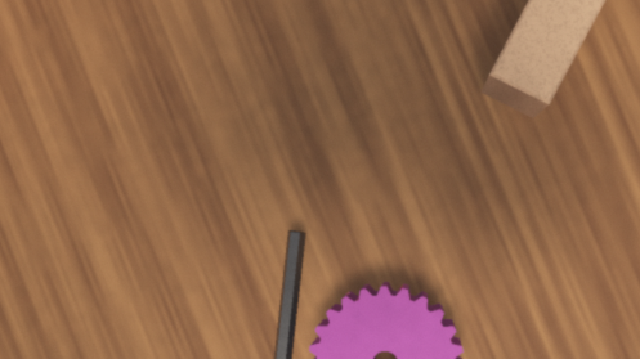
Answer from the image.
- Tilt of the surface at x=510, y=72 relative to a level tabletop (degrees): 1
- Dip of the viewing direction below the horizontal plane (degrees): 78
